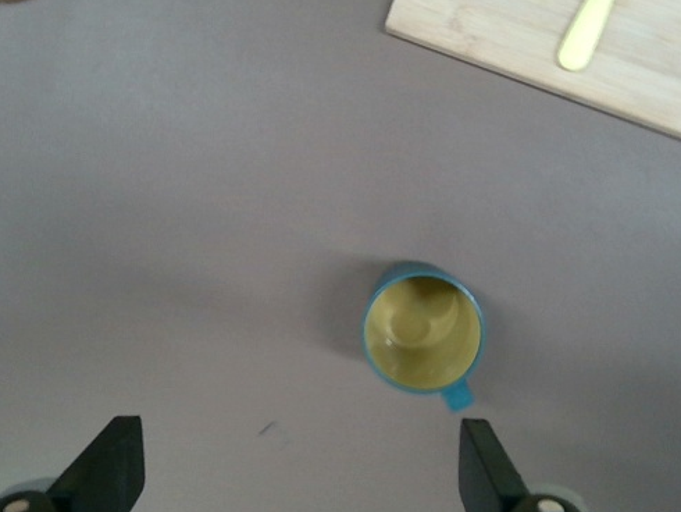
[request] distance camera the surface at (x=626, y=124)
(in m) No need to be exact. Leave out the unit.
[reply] 0.42
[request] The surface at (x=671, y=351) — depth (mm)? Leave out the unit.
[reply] 438
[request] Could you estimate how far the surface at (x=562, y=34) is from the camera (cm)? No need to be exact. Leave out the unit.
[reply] 41
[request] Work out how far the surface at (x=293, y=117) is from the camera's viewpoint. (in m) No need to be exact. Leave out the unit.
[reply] 0.45
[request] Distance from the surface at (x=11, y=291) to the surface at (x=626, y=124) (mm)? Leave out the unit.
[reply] 545
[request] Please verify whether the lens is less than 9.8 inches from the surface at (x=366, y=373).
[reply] nope
